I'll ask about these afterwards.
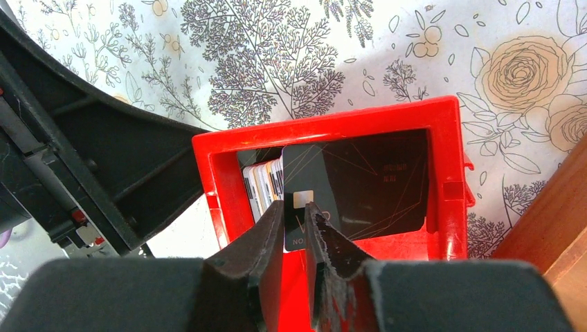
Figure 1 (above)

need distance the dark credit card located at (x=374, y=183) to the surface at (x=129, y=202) Around 115 mm.
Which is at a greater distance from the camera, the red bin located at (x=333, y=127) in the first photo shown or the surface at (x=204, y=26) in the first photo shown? The more distant is the surface at (x=204, y=26) in the first photo shown.
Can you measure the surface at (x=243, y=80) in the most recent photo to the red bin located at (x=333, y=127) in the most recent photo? 115 mm or so.
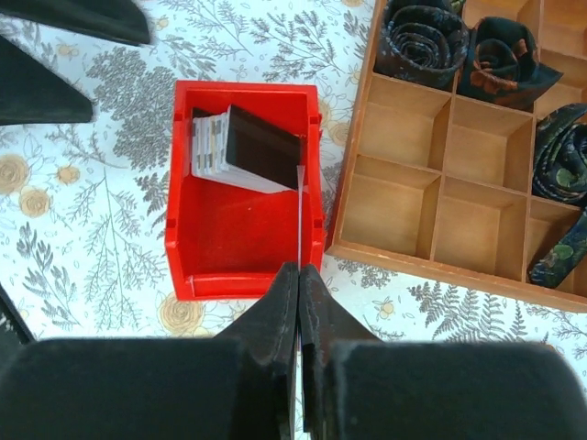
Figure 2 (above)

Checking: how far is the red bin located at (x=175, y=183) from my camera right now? 309 mm, roughly.
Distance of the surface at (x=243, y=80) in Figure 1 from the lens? Approximately 216 mm.
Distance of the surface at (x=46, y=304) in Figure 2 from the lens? The surface at (x=46, y=304) in Figure 2 sits about 355 mm away.
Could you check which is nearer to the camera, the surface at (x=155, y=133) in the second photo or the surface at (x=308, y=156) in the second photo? The surface at (x=308, y=156) in the second photo.
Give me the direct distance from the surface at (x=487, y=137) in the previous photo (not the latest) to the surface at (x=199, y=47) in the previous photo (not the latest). approx 202 mm
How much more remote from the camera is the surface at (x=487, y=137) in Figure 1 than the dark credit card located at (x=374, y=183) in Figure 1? Depth difference is 28 mm.
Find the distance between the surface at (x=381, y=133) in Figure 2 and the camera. It's about 414 mm away.
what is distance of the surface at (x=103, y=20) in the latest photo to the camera The camera is 143 mm from the surface at (x=103, y=20) in the latest photo.
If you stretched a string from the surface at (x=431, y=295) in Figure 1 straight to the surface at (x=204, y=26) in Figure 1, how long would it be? Estimated: 232 mm.
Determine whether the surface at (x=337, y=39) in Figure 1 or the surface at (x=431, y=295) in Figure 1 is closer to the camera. The surface at (x=431, y=295) in Figure 1 sits closer.
